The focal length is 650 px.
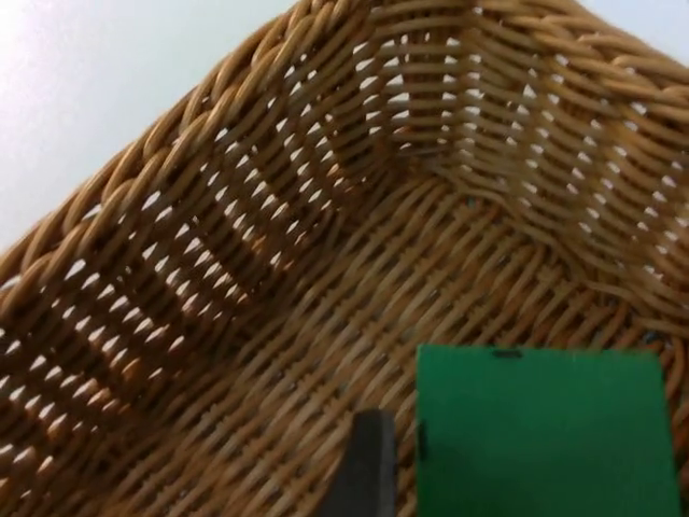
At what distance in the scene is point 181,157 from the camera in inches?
6.48

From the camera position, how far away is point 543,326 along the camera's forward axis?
19.0cm

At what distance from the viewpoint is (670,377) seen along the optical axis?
18.0 cm

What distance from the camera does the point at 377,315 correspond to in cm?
19.9

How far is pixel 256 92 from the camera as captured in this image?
0.559ft

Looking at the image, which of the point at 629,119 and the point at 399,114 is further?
the point at 399,114

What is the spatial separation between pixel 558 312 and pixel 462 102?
0.068 meters

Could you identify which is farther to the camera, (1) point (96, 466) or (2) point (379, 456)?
(1) point (96, 466)

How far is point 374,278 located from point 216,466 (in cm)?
7.2

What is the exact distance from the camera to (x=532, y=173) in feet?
0.635

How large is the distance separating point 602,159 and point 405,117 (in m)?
0.060

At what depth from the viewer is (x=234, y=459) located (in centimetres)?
18.6

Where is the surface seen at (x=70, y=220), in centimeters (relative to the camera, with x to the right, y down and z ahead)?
(-6.6, -1.4, 16.0)

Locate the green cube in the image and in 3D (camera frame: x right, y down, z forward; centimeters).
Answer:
(537, 430), at (3.8, 3.0, 13.0)

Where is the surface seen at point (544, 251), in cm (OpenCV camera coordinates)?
(6.1, -0.8, 19.9)

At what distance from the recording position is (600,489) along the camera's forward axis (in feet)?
0.409

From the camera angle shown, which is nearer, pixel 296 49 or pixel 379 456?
pixel 379 456

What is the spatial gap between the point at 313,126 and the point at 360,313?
0.186 ft
